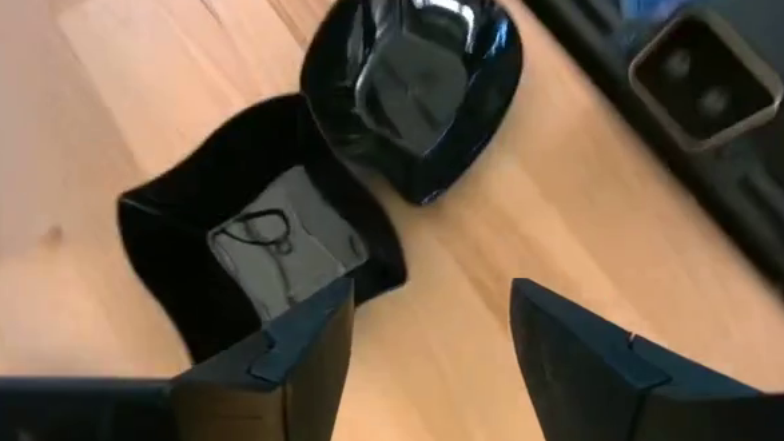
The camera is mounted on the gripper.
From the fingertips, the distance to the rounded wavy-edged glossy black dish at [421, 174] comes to 7 cm.
